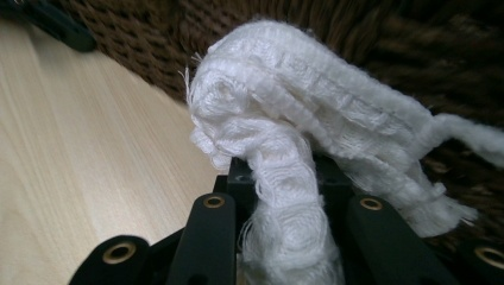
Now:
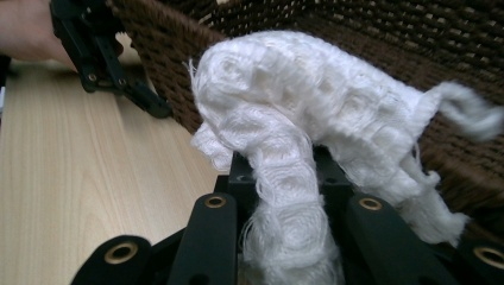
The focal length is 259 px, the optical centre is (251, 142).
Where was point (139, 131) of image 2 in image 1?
[60, 68]
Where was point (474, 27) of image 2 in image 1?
out of view
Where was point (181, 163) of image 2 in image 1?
[109, 96]
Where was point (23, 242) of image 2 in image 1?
out of view
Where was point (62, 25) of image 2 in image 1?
out of view
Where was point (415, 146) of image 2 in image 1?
moved
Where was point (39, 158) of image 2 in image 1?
out of view
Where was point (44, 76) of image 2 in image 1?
out of view
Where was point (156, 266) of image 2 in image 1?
on the gripper
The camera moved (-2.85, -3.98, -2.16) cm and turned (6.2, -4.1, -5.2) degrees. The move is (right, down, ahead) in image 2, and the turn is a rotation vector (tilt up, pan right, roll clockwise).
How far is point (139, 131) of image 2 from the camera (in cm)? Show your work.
In image 1: (60, 68)
Lens distortion: small
With the camera's turn undone = (60, 68) rotated by (-6.2, 4.1, 5.2) degrees = (97, 85)
Parallax in y = 85 - 131 = -46 px
Pixels from centre = 85 - 142 = -57 px
Depth = (focal length * move down - pixels from centre * move ahead) / parallax = (259 * (-3.98) - (-57) * (-2.16)) / (-46) = (-1030.82 - 123.12) / (-46) = -1153.94 / (-46) = 25.1 cm
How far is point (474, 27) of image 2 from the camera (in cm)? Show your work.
In image 1: out of view, so can't triangulate
Depth by eye: about 25.2 cm
